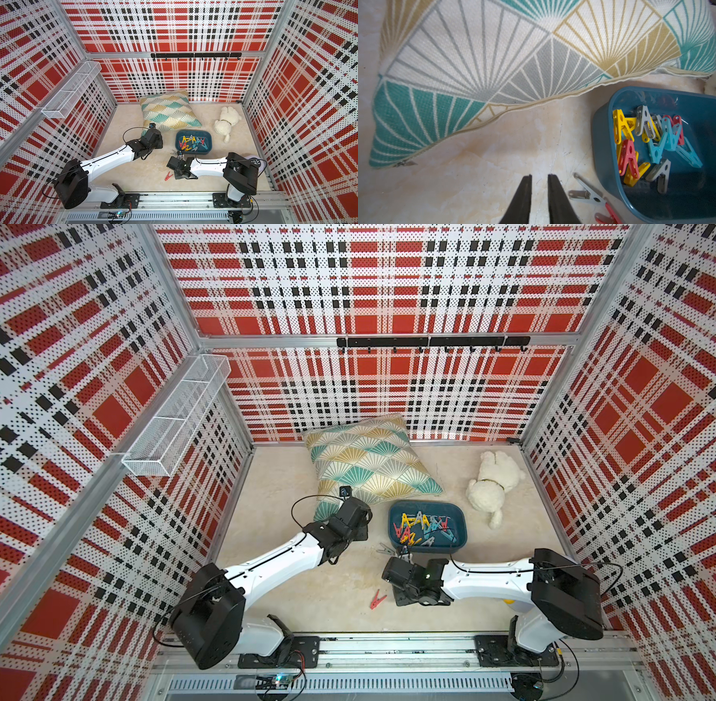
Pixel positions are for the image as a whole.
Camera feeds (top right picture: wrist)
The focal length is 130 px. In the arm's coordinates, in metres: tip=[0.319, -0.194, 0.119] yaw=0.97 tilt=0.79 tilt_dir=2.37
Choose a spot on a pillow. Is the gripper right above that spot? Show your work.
Pillow: at (493, 58)
Spot straight below the gripper: (526, 167)
Gap right in the picture ≈ -0.037 m
Gap up in the picture ≈ 0.085 m
Picture right, in the arm's axes = (cos(yaw), sin(yaw)) = (cos(0.97), sin(0.97)) = (0.565, 0.825)
Picture up, in the arm's axes = (-sin(yaw), cos(yaw)) = (-0.825, 0.565)
Move = gap right × picture right + gap up × picture up = -0.037 × (0.565, 0.825) + 0.085 × (-0.825, 0.565) = (-0.091, 0.018) m
New position = tip + move = (0.319, -0.194) + (-0.091, 0.018) = (0.228, -0.176) m
Length of the move = √((-0.091)² + 0.018²) = 0.093 m
Lined up (within 0.02 m)? 0.093 ≥ 0.02, so no
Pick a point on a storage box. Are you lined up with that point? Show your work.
Storage box: at (603, 158)
Spot straight below the gripper: (526, 167)
Gap right in the picture ≈ 0.107 m
Gap up in the picture ≈ 0.012 m
Picture right, in the arm's axes = (cos(yaw), sin(yaw)) = (cos(0.97), sin(0.97)) = (0.565, 0.825)
Picture up, in the arm's axes = (-sin(yaw), cos(yaw)) = (-0.825, 0.565)
Move = gap right × picture right + gap up × picture up = 0.107 × (0.565, 0.825) + 0.012 × (-0.825, 0.565) = (0.051, 0.095) m
New position = tip + move = (0.319, -0.194) + (0.051, 0.095) = (0.370, -0.099) m
Length of the move = √(0.051² + 0.095²) = 0.108 m
Lined up (within 0.02 m)? 0.108 ≥ 0.02, so no
